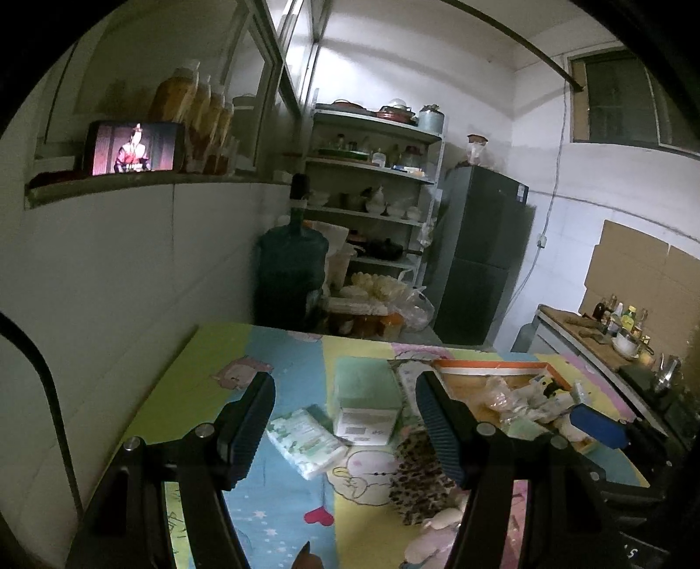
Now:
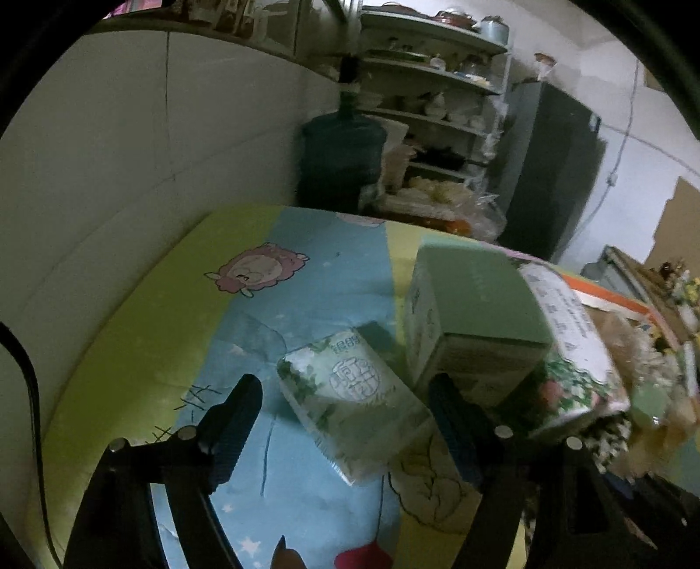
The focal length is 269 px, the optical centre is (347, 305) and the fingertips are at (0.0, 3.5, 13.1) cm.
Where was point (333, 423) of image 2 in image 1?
[296, 449]
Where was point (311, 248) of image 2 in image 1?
[274, 360]
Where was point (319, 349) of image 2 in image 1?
[286, 418]
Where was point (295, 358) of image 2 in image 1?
[275, 422]
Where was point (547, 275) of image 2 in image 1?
[418, 367]
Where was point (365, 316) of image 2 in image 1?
[310, 401]
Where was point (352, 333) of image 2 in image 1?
[302, 410]
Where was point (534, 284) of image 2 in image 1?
[405, 375]
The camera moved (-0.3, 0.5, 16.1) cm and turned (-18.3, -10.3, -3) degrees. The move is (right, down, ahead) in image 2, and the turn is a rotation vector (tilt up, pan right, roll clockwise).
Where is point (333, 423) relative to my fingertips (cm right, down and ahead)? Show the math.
Match in image 1: (296, 449)
Lens distortion: too large to triangulate
Depth ≈ 11.3 cm
Right of the camera ≈ -0.6 cm
Down from the camera ≈ 5.3 cm
From the fingertips = (right, down, depth) - fingertips = (-0.6, 5.3, 11.3) - (0.0, 3.5, 13.1) = (-0.6, 1.8, -1.8) cm
Between the fingers? maybe
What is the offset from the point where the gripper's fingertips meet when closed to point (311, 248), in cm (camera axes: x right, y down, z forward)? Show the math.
Match in image 1: (274, 360)
Lens distortion: too large to triangulate
Depth ≈ 26.1 cm
Right of the camera = (x - centre x) × depth / focal length = (311 - 347) × 26.1 / 269 = -3.5 cm
Down from the camera = (y - centre y) × depth / focal length = (248 - 305) × 26.1 / 269 = -5.5 cm
From the fingertips = (right, down, depth) - fingertips = (-3.5, -5.5, 26.1) - (0.0, 3.5, 13.1) = (-3.5, -9.0, 13.0) cm
Between the fingers? no
